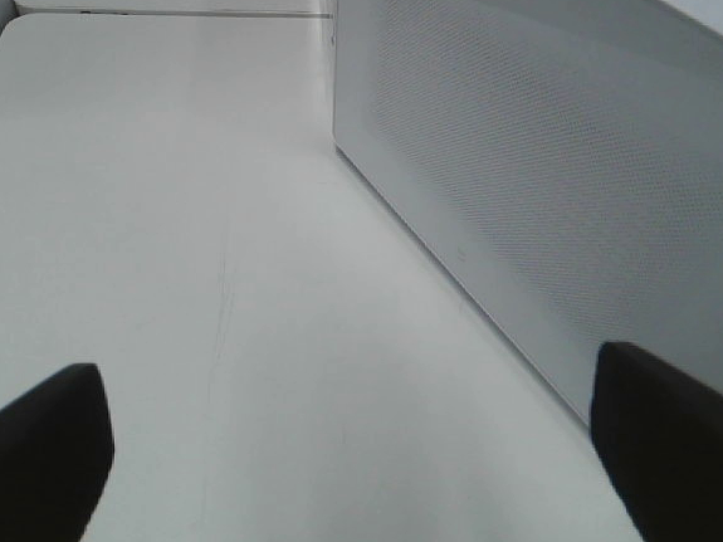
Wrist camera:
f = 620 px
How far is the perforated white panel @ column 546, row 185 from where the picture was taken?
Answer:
13.4 inches
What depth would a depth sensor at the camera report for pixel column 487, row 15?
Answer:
12.8 inches
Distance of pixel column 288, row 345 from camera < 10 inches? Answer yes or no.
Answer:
no
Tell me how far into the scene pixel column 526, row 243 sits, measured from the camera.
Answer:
14.8 inches
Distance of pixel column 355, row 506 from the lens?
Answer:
14.4 inches
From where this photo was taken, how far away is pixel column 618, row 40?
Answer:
10.4 inches
